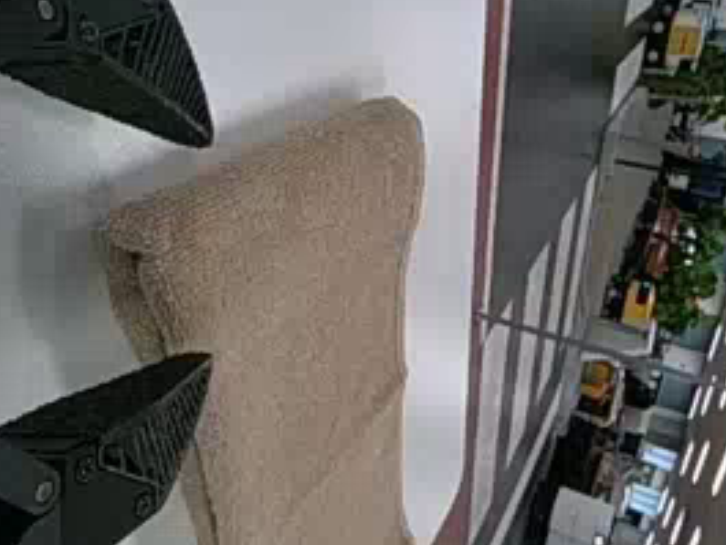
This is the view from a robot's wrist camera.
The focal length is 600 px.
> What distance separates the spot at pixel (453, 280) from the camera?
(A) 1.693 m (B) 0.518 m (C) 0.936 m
B
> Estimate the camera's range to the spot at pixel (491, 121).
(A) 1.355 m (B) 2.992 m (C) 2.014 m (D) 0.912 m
B
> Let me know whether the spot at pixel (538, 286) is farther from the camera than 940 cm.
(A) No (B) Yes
A
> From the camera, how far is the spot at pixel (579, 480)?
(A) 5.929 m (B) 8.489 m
B
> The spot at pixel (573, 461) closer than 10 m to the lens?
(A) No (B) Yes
B
